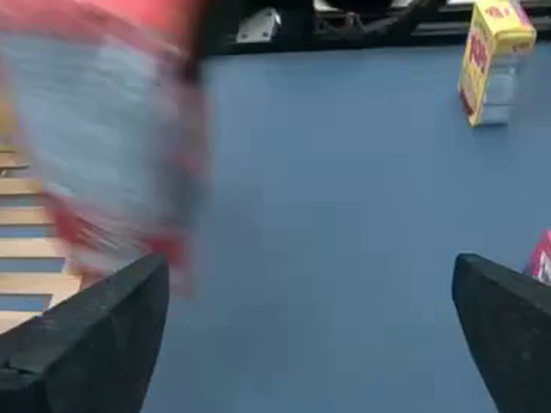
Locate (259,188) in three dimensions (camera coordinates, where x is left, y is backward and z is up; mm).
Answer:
(18, -556, 20)

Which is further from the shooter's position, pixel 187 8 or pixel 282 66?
pixel 282 66

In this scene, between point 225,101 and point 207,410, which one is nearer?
point 207,410

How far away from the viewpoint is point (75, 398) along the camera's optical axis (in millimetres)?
67

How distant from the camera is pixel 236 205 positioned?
54.7 cm

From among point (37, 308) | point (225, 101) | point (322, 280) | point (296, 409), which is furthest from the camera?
point (225, 101)

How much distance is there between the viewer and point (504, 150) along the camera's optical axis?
21.69 inches

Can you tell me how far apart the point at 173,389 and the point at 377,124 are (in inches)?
14.49

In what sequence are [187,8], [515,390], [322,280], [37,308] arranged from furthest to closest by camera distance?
[322,280] > [37,308] > [187,8] > [515,390]

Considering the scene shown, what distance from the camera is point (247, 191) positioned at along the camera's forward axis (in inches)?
21.86

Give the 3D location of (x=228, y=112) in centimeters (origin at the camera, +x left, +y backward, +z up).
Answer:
(6.0, -63.4, 12.1)

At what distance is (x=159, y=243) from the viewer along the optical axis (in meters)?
0.15

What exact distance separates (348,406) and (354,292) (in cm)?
10.2

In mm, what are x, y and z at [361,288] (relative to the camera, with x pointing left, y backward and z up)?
(-81, -473, -77)

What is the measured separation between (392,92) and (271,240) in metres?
0.26

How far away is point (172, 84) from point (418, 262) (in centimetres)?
41.5

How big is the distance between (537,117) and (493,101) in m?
0.07

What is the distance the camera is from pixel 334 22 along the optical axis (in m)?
0.69

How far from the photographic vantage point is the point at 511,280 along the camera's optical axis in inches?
3.55

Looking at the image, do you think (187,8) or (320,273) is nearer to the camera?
(187,8)

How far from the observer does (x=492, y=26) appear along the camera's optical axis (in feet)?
1.61

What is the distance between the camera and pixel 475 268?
9.7 cm

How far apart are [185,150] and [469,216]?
1.446 feet
